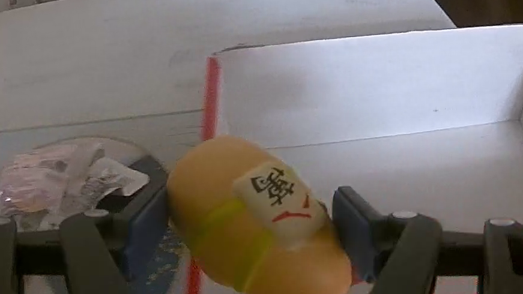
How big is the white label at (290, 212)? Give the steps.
Physical span: about 2.5 cm
Edges: (252, 169), (311, 236)
Apparent span = sqrt((311 - 252)^2 + (236 - 169)^2) = 89 px
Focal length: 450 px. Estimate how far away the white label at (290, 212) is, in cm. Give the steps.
Depth = focal length * physical span / apparent span = 450 * 2.5 / 89 = 12.6 cm
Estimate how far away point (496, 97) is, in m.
0.359
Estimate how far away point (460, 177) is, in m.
0.343
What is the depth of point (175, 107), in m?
0.462
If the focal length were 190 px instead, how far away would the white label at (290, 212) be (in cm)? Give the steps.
Depth = focal length * physical span / apparent span = 190 * 2.5 / 89 = 5.3 cm
